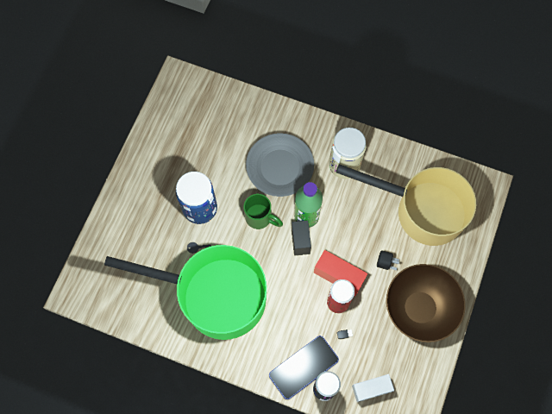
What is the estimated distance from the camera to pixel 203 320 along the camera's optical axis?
1710mm

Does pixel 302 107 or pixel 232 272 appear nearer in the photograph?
pixel 232 272

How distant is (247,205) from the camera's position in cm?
176.0

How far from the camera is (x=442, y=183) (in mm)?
1806

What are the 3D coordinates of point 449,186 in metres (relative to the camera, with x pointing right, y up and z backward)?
(0.429, 0.050, -1.803)

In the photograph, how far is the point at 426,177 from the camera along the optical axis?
5.839 feet

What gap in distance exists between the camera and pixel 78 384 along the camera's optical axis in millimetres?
2421

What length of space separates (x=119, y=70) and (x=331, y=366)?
1605 mm

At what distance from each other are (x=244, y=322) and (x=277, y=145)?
45.4 cm

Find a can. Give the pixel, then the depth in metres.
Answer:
(326, 385), 1.535 metres

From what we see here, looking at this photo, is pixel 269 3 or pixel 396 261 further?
pixel 269 3

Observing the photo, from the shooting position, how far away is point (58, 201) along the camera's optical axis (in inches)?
103.35

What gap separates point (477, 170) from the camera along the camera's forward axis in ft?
6.014

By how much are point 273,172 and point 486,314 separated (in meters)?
1.081

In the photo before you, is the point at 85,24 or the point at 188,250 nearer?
the point at 188,250

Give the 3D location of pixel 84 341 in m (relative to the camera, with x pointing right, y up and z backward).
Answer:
(-0.648, -0.453, -2.466)

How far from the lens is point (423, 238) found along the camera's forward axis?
173.2 cm

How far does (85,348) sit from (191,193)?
3.443 feet

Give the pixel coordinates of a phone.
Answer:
(304, 367)
